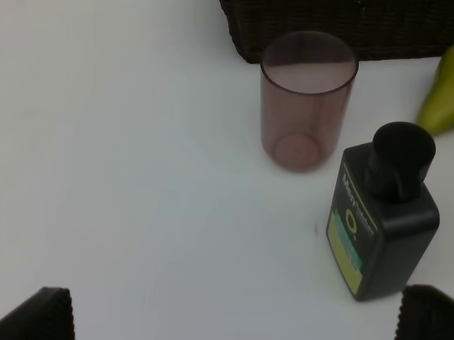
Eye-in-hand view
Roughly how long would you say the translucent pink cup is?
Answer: 10.6 centimetres.
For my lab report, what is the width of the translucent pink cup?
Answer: 6.2 centimetres.
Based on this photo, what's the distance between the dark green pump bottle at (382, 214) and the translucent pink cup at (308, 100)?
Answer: 10.1 centimetres.
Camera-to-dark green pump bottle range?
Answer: 27.0 centimetres.
